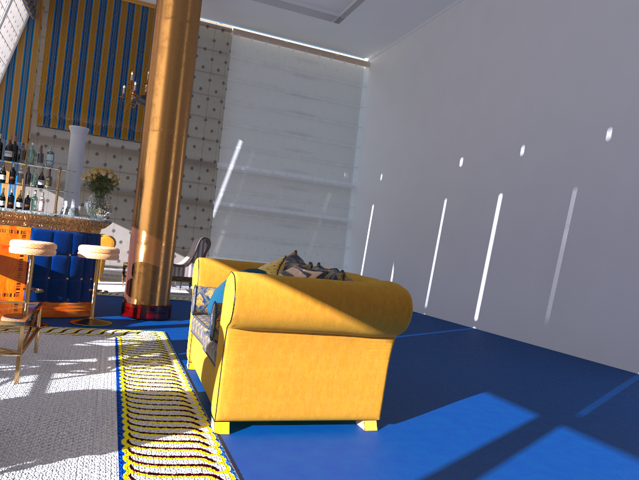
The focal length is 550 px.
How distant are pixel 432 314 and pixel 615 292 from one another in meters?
3.90

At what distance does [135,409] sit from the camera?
3.03 metres

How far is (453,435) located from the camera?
320 cm

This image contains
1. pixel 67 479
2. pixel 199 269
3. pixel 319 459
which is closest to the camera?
pixel 67 479

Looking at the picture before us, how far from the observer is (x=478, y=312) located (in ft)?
28.8

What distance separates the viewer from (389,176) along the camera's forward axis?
12151 mm

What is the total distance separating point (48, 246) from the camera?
16.7 ft

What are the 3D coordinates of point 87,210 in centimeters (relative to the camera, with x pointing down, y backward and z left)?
(-38, -595, 263)

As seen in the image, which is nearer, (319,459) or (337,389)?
(319,459)

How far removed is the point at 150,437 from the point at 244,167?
10499 mm

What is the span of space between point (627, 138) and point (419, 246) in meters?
4.71

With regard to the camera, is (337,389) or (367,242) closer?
(337,389)

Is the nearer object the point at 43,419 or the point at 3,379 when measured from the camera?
the point at 43,419

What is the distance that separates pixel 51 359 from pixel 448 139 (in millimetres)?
7932

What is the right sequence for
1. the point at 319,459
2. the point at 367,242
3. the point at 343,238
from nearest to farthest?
the point at 319,459 → the point at 367,242 → the point at 343,238

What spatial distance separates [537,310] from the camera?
760 centimetres

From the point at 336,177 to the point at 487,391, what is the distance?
963 centimetres

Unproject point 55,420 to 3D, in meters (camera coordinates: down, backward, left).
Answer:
(0.86, -2.74, 1.37)

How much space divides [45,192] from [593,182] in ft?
22.2

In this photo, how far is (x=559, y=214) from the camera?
24.3 ft

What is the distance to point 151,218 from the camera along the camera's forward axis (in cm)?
614

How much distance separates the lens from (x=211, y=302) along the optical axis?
3.54 m

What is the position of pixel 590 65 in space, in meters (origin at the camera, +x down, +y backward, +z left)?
(-2.33, -7.17, -3.36)
